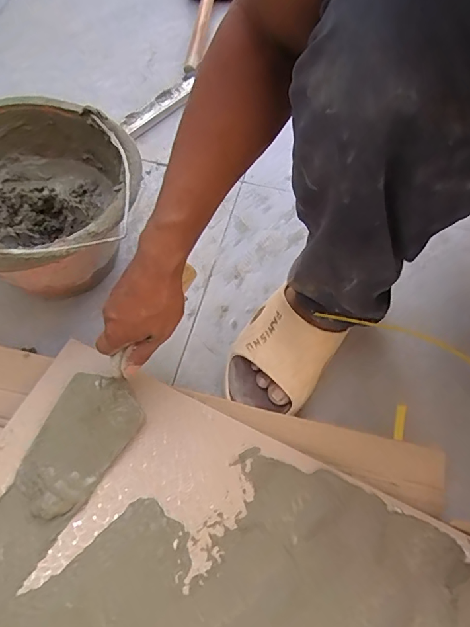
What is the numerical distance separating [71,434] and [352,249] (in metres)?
0.347

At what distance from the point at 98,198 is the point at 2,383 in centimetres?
25.0

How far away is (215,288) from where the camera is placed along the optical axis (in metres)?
0.608

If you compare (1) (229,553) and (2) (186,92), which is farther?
(2) (186,92)

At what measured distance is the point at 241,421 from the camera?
1.635ft

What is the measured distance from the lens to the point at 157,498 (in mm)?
463

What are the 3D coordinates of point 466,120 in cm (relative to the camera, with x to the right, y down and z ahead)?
(12.1, -10.1, 22.1)

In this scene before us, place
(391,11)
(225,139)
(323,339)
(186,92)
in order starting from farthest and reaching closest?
(186,92), (323,339), (225,139), (391,11)

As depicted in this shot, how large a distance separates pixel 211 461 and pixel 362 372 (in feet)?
0.693

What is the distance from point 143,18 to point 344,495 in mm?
955

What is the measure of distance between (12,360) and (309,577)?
40.1 centimetres

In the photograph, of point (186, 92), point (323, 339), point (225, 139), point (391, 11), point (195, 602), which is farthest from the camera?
point (186, 92)

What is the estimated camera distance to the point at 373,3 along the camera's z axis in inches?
7.75

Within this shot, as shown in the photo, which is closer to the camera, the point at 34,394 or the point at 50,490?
the point at 50,490

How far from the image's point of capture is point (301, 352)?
19.45 inches

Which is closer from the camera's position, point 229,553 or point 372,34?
point 372,34

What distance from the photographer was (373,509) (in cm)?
45.4

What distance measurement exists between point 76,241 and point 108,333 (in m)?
0.101

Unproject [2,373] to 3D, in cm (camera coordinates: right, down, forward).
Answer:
(-27.3, 7.0, 53.2)

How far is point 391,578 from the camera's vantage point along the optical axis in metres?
0.429

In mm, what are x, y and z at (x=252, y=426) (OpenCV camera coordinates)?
(20, 126, 498)

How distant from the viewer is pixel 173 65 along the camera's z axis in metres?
0.827

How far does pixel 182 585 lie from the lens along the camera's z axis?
43.0cm
